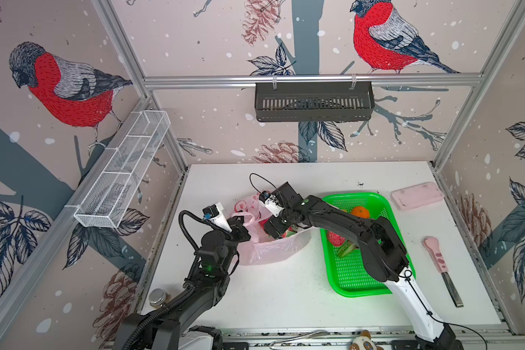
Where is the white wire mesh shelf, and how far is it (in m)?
(110, 198), 0.727 m
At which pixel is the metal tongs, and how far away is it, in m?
(277, 345), 0.774 m
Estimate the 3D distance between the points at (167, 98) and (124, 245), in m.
0.562
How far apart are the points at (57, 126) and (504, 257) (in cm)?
133.1
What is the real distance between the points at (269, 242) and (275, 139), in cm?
53.4
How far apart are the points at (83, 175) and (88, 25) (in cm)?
42.5
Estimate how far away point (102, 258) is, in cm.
78.3
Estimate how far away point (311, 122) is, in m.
1.145
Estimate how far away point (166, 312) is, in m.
0.482
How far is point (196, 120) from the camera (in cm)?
111.6
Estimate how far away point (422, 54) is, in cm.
93.0
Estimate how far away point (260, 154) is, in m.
1.254
